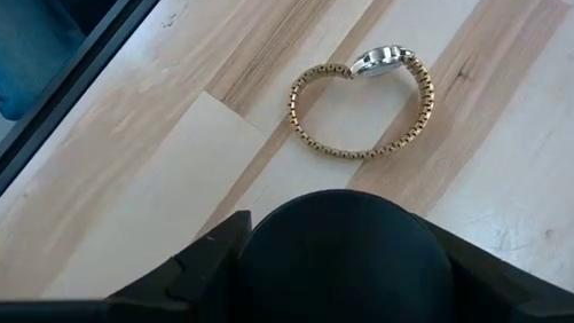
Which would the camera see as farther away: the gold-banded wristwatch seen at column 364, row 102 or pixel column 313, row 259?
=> the gold-banded wristwatch seen at column 364, row 102
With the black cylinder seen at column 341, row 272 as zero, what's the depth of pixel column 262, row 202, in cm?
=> 10.7 cm
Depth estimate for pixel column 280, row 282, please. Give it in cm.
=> 7.4 cm
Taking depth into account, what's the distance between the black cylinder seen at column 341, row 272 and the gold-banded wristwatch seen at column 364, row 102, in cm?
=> 12.3 cm
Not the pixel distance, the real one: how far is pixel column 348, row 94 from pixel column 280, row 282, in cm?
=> 12.7 cm
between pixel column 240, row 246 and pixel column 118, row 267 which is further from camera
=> pixel column 118, row 267
